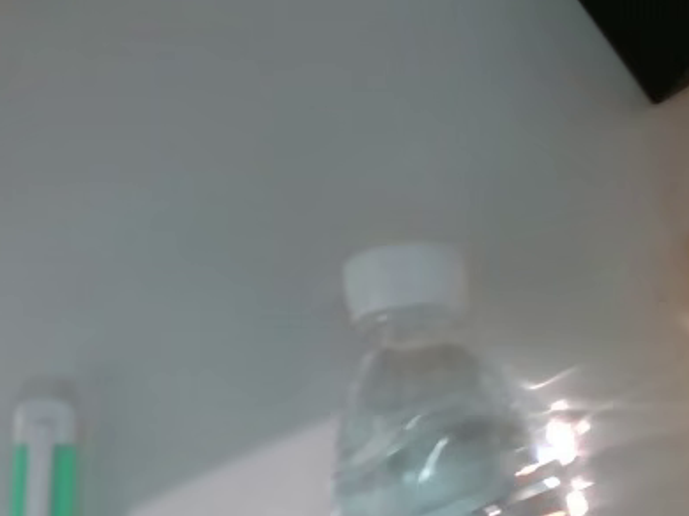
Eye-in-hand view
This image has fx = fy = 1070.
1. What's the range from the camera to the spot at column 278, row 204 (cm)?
31.4 centimetres.
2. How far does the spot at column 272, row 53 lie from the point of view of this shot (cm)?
32.8 centimetres.
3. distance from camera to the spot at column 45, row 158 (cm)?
31.2 centimetres.
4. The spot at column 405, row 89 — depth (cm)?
32.8 centimetres.
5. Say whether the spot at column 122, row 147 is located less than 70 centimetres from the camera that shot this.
Yep.
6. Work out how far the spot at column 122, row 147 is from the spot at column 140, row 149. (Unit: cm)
0.5 centimetres.
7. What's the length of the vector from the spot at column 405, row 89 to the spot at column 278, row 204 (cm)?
5.4 centimetres.
